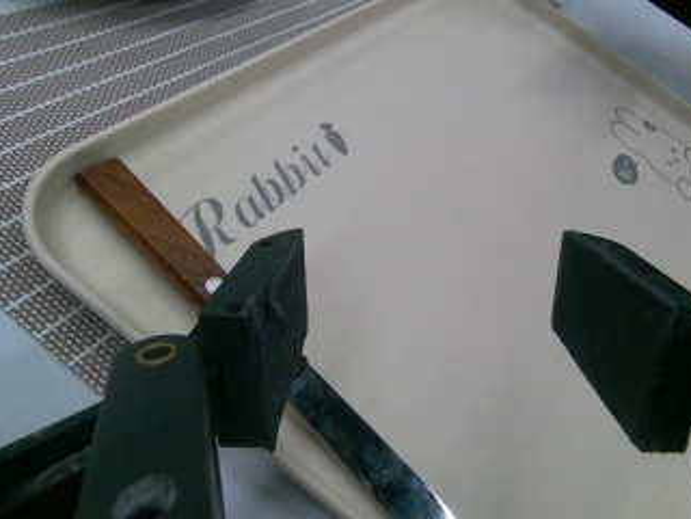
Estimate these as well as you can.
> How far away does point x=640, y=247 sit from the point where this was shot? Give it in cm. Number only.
24.5
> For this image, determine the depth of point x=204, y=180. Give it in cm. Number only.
18.7
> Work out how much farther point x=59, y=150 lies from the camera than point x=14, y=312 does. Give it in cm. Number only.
3.4
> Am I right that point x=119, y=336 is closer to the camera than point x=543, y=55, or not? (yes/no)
yes
